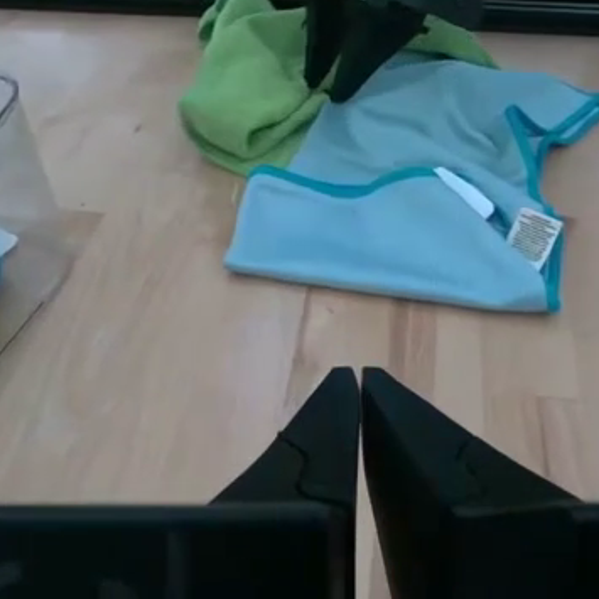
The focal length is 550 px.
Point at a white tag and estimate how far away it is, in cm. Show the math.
Position in the image: (534, 235)
Endpoints: (513, 227), (553, 246)
Apparent size = sqrt((553 - 513)^2 + (246 - 227)^2) = 44 px
Physical size: about 2.4 cm
Depth = focal length * physical size / apparent size = 550 * 2.4 / 44 = 30.0 cm
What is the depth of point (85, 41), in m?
0.510
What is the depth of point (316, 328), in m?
0.291
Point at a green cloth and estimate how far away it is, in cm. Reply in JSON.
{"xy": [248, 103], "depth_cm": 37.8}
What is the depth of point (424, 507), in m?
0.065
